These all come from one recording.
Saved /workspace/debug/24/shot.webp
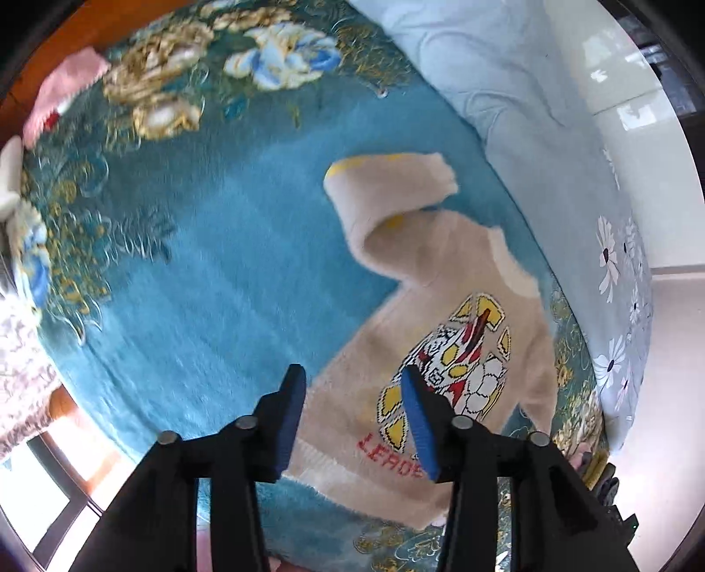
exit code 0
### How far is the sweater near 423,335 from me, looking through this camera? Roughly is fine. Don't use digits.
Three hundred ten millimetres.

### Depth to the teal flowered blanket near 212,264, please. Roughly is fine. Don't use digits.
Two hundred sixty-four millimetres.

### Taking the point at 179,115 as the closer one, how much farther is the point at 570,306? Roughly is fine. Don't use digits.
One hundred ninety-nine millimetres.

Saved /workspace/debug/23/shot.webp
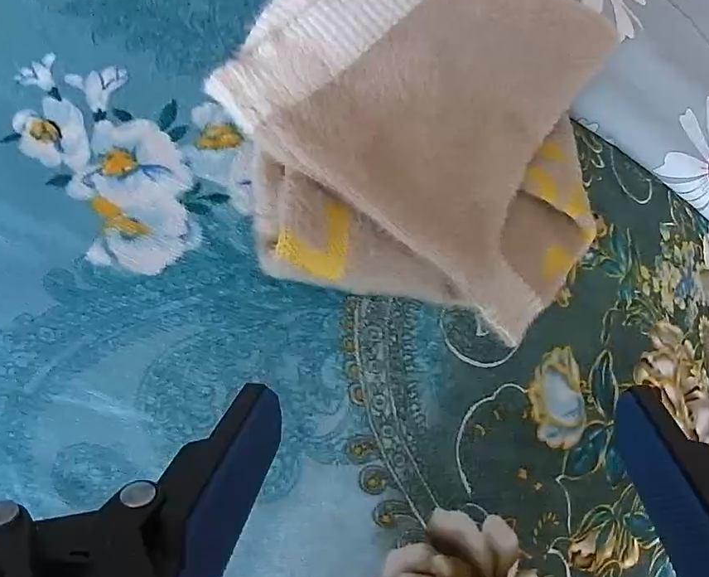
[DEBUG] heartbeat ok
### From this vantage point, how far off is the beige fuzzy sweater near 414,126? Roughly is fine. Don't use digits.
Three hundred forty-eight millimetres.

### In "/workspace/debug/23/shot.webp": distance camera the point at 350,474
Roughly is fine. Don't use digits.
Three hundred thirty-six millimetres.

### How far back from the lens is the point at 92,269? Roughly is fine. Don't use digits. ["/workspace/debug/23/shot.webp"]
Two hundred ninety-six millimetres.

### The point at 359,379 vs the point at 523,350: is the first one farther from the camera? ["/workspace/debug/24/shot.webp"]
No.

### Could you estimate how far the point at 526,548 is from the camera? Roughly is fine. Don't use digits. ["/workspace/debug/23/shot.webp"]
Three hundred seventy-three millimetres.

